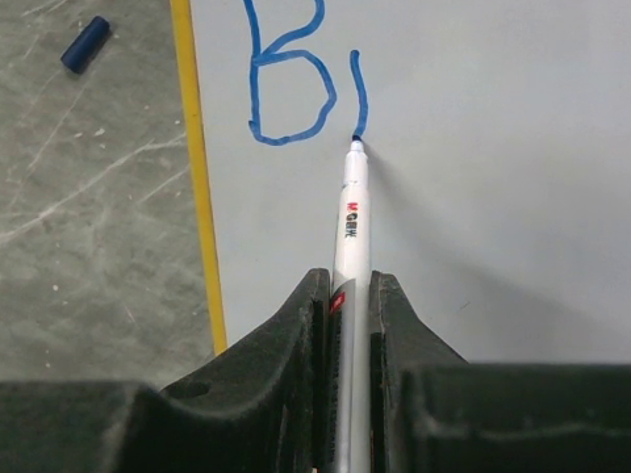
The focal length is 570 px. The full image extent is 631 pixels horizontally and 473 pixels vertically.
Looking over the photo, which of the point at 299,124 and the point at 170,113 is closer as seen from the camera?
the point at 299,124

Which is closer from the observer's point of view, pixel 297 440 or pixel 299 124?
pixel 297 440

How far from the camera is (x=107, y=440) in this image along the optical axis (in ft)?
0.13

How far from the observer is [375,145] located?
0.681 ft

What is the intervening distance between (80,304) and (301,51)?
237 millimetres

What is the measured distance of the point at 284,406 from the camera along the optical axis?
3.18 inches

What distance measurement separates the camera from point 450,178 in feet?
0.70

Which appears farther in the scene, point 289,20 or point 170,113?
point 170,113

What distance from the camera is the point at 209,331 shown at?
13.81 inches

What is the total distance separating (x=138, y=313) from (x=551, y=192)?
0.821ft

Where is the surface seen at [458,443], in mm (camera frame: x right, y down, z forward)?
(8, 12, 32)

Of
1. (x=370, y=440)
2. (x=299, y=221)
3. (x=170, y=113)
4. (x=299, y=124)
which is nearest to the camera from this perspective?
(x=370, y=440)

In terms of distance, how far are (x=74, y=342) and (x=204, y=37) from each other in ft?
0.75

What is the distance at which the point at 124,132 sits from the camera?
38.6 centimetres

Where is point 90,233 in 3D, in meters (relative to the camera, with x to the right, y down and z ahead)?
(-0.138, -0.002, 0.369)

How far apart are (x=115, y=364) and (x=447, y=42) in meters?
0.27

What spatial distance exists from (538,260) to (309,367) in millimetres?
160

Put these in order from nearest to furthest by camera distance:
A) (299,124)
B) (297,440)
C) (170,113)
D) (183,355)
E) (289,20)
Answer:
1. (297,440)
2. (289,20)
3. (299,124)
4. (183,355)
5. (170,113)

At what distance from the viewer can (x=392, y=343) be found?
0.317 ft

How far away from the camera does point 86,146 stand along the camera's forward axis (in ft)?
1.26

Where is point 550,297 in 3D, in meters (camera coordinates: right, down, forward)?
(0.104, 0.027, 0.243)

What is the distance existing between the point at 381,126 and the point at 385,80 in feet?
0.06

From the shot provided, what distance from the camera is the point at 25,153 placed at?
1.257 ft
